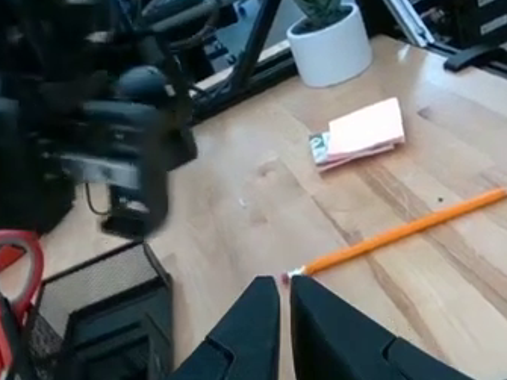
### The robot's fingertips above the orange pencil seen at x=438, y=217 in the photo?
no

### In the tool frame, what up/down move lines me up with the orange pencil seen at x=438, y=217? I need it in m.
down: 0.076 metres

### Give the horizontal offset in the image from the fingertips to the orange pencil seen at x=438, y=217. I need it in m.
right: 0.142 metres

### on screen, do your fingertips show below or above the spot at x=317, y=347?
above

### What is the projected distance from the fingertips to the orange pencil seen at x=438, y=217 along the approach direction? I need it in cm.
roughly 24.4 centimetres

